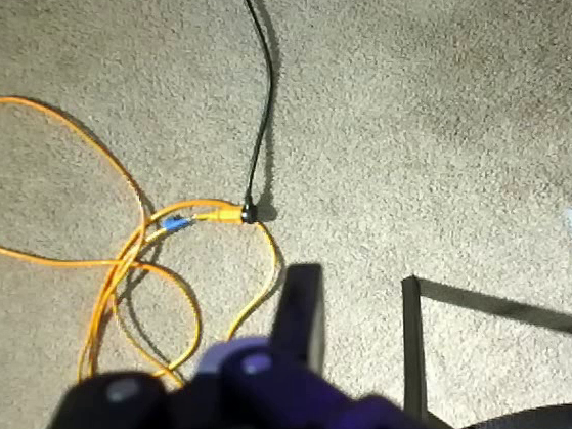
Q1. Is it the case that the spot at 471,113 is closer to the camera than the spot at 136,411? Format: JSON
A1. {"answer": false}

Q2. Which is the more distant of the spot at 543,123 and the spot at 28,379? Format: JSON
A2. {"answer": "spot at 28,379"}

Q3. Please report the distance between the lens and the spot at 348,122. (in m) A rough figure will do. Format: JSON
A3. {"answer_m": 1.3}

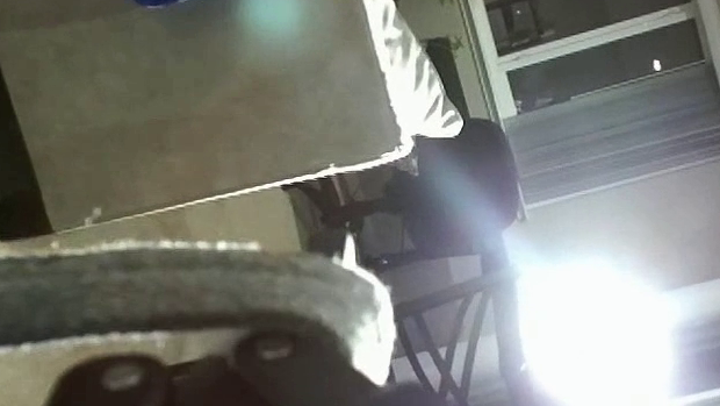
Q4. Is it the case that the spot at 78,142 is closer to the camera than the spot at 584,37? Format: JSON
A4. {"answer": true}

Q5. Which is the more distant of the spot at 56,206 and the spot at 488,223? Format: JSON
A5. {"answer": "spot at 488,223"}

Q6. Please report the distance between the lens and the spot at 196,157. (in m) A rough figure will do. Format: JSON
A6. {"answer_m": 1.4}

